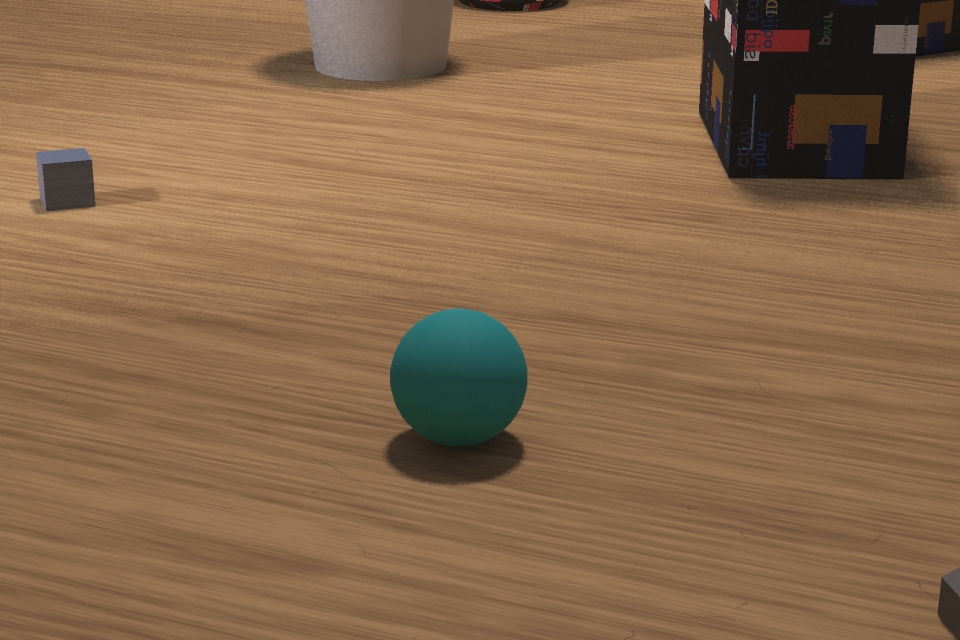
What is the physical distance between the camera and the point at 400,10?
0.76m

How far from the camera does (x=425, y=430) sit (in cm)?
39.8

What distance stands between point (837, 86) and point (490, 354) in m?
0.27

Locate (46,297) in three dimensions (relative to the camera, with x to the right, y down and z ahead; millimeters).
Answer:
(-128, -7, 504)

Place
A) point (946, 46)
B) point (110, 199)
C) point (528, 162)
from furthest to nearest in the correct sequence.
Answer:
point (946, 46), point (528, 162), point (110, 199)

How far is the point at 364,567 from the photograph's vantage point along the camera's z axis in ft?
1.16

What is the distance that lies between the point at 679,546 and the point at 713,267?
0.18m

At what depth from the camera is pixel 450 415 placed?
0.39 meters

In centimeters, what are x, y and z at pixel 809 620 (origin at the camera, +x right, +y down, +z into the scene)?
(6.4, 5.9, 33.5)

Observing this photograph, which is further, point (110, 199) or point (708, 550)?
point (110, 199)

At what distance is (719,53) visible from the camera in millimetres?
651

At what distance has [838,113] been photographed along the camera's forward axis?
2.020ft

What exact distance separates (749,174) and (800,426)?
8.63 inches

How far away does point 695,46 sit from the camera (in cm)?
84.4

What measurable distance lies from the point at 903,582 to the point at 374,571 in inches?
4.25

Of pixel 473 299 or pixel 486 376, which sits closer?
pixel 486 376

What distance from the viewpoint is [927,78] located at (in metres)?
0.78

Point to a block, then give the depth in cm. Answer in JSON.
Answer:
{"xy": [65, 179], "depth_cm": 58.2}
